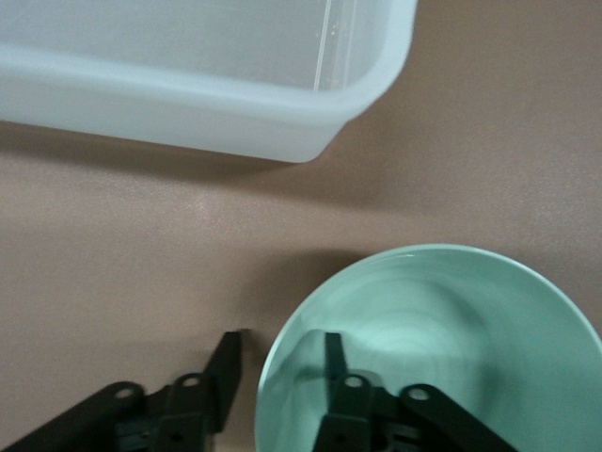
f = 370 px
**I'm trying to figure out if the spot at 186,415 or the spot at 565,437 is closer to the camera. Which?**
the spot at 186,415

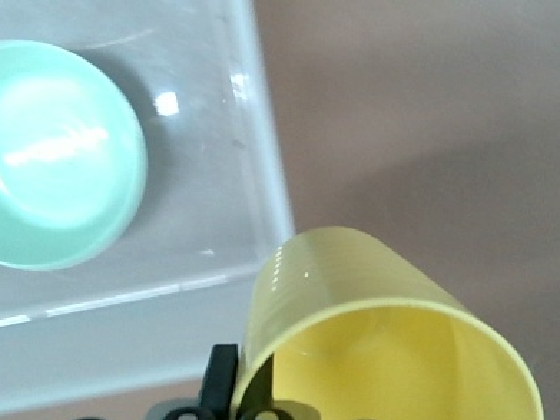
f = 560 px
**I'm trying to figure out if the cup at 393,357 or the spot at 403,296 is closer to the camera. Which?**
the spot at 403,296

